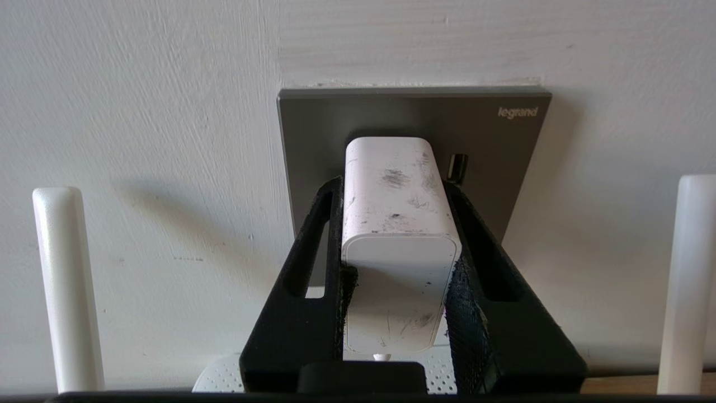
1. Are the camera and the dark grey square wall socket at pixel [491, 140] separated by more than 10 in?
no
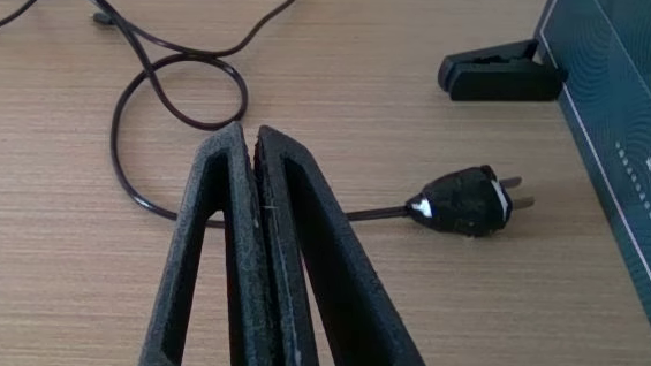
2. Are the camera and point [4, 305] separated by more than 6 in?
yes
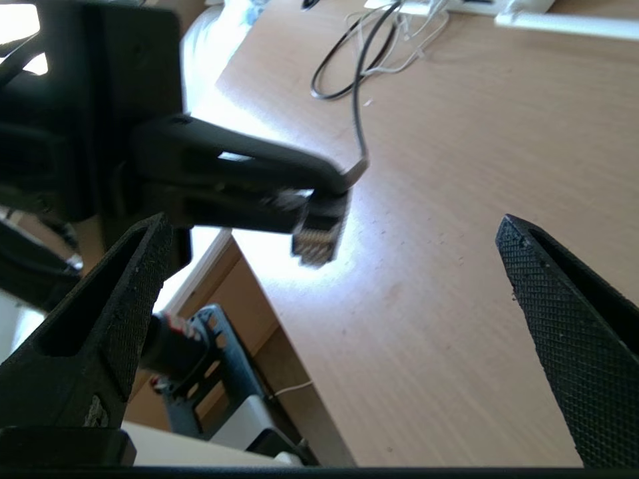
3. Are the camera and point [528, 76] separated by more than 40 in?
no
